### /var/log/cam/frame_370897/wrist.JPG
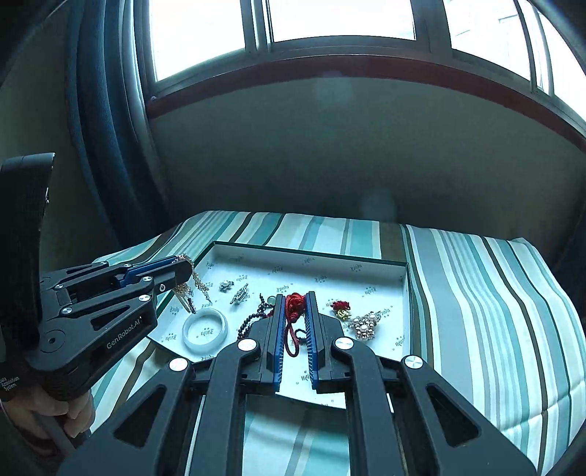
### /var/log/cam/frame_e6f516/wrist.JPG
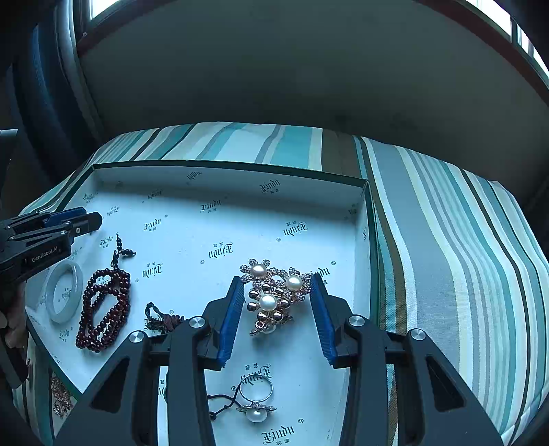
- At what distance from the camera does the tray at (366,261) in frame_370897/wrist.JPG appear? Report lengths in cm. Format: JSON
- {"estimate_cm": 31.8}
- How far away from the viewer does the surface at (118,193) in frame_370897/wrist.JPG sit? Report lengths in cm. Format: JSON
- {"estimate_cm": 62.8}
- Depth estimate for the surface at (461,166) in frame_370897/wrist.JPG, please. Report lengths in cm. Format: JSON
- {"estimate_cm": 52.3}
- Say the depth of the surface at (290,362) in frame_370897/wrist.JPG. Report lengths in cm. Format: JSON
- {"estimate_cm": 23.8}
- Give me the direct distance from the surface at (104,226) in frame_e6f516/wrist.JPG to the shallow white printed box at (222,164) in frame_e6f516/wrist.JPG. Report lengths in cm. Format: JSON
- {"estimate_cm": 15.1}
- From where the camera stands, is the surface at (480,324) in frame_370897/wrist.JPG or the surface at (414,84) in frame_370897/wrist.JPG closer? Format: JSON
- {"estimate": "surface at (480,324) in frame_370897/wrist.JPG"}
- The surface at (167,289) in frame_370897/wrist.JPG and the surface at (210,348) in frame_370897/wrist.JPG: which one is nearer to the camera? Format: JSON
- {"estimate": "surface at (167,289) in frame_370897/wrist.JPG"}
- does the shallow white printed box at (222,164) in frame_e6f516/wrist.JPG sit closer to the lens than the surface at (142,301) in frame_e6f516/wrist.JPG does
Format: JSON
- {"estimate": false}
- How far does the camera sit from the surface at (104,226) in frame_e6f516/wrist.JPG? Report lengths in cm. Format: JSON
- {"estimate_cm": 17.0}
